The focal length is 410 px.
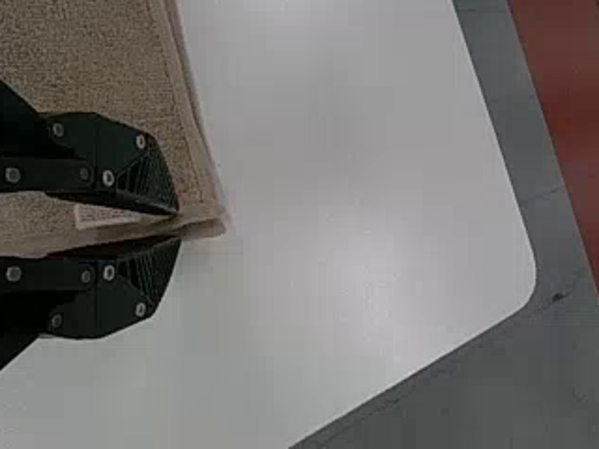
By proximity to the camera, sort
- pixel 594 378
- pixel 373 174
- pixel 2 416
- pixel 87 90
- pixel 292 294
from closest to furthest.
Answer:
pixel 2 416 → pixel 87 90 → pixel 292 294 → pixel 373 174 → pixel 594 378

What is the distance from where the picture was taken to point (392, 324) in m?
0.282

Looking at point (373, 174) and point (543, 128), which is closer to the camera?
point (373, 174)

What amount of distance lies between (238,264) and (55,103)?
0.417ft

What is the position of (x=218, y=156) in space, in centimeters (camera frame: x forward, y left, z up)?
(24.6, 4.9, 4.1)

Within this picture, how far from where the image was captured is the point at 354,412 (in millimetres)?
1146

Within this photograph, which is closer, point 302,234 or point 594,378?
point 302,234

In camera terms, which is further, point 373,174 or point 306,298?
point 373,174

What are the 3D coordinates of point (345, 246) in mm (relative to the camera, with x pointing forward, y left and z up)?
(275, -31, -15)

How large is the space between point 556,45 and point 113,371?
7.768ft

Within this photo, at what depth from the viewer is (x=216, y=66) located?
10.01 inches

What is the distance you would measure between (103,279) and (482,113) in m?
0.336

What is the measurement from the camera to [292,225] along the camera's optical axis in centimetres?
26.1

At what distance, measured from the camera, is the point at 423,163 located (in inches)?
12.45

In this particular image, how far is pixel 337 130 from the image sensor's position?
0.286 metres

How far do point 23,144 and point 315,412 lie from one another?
8.18 inches

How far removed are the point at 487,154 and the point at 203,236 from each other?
0.260 meters

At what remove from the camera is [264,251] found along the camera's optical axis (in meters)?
0.250

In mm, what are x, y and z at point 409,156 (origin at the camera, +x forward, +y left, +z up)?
(311, -85, 53)

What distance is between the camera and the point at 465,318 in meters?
0.311

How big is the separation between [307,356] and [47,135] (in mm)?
184

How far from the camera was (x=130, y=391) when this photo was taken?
208 mm

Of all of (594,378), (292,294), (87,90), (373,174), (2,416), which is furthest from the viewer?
(594,378)
